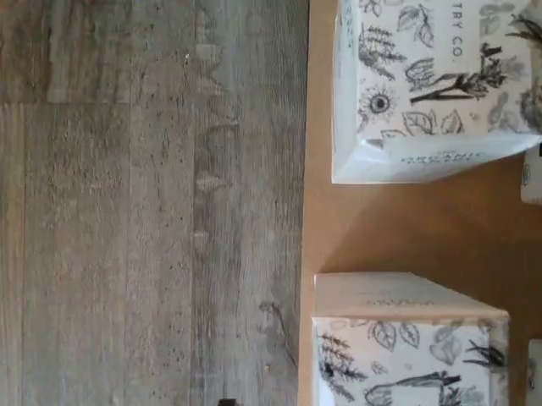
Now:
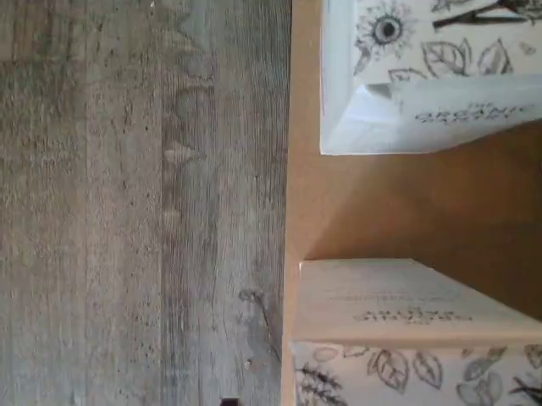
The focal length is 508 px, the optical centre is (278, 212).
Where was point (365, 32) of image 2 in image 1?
[365, 104]
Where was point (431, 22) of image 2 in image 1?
[408, 99]
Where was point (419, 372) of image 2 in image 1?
[403, 336]
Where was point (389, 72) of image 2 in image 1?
[381, 131]
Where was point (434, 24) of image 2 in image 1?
[411, 100]
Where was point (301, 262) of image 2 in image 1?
[316, 275]
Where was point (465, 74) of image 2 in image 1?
[432, 133]
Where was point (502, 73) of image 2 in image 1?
[457, 132]
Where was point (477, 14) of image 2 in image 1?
[439, 93]
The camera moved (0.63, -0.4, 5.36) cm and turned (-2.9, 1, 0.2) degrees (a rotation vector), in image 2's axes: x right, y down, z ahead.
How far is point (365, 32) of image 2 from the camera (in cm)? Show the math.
In image 1: (365, 104)
Lens distortion: small
Without the rotation = (365, 104) rotated by (2.9, -1, -0.2) degrees = (356, 77)
Disparity in y = 77 - 32 = 45 px
Pixels from centre = 77 - 212 = -135 px
Depth = (focal length · move down - pixels from centre · move ahead) / disparity = (508 · (-0.4) - (-135) · 5.36) / 45 = (-203.2 - (-723.6)) / 45 = 520.4 / 45 = 11.6 cm
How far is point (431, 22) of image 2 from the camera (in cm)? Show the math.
In image 1: (408, 99)
Lens distortion: small
Without the rotation = (408, 99) rotated by (2.9, -1, -0.2) degrees = (400, 72)
Disparity in y = 72 - 22 = 50 px
Pixels from centre = 72 - 212 = -140 px
Depth = (focal length · move down - pixels from centre · move ahead) / disparity = (508 · (-0.4) - (-140) · 5.36) / 50 = (-203.2 - (-750.4)) / 50 = 547.2 / 50 = 10.9 cm
